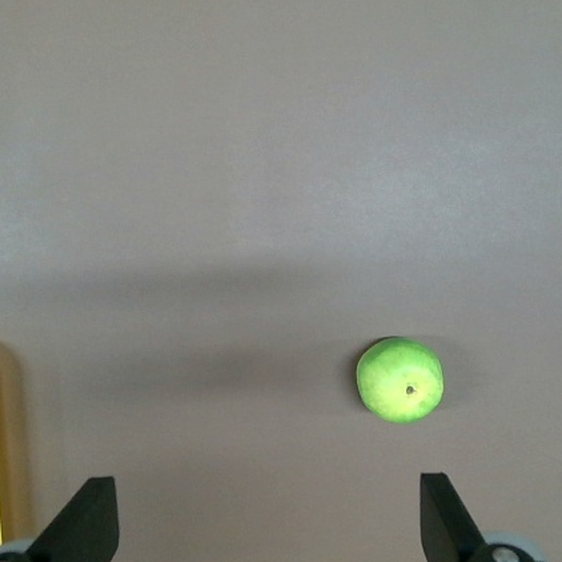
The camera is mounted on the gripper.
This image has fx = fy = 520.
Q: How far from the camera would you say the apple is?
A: 452 millimetres
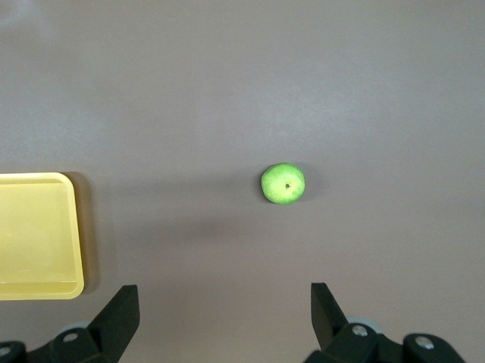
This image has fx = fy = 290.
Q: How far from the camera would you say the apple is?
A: 509 millimetres
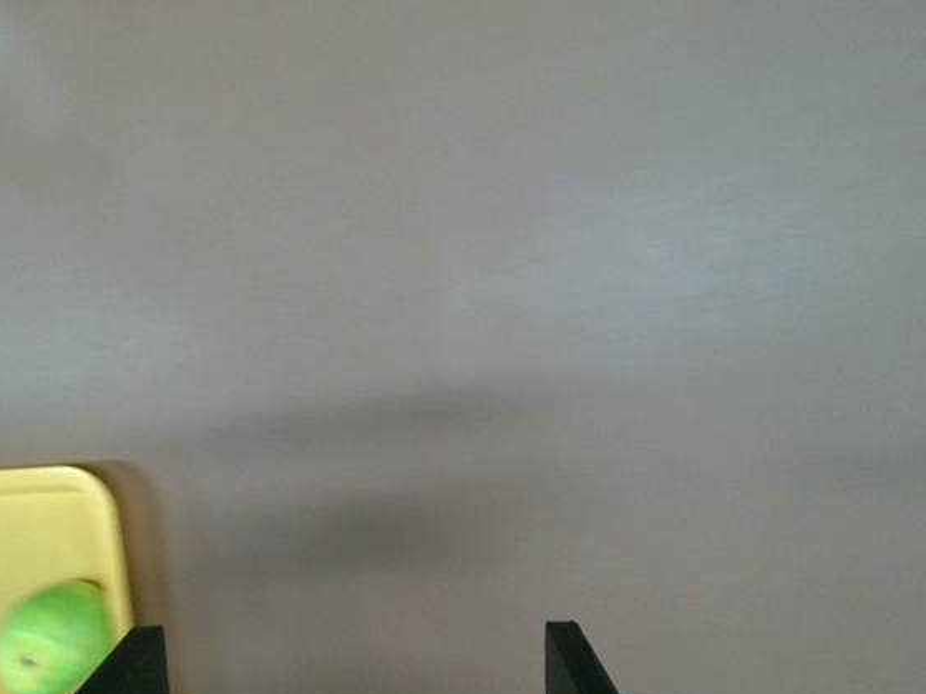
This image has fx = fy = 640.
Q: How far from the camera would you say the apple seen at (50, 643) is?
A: 438 millimetres
